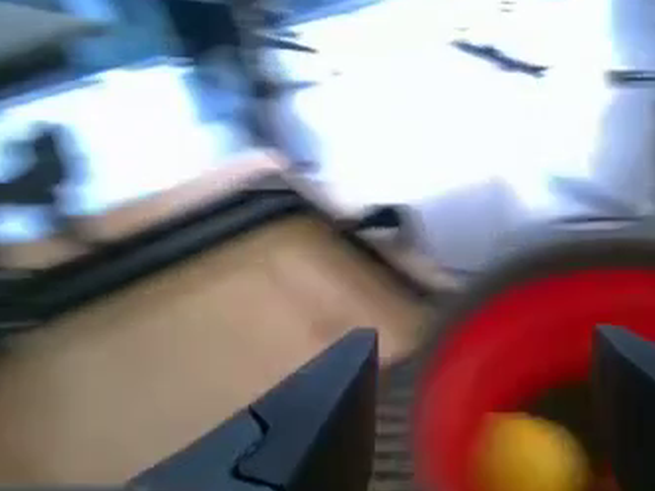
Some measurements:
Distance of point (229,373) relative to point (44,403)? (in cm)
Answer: 15.7 cm.
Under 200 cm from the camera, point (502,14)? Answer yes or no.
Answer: No.
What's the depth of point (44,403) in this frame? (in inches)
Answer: 23.4 in.
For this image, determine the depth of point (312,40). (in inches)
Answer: 145.1 in.
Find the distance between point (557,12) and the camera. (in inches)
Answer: 147.3 in.
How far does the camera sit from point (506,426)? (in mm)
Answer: 275 mm.
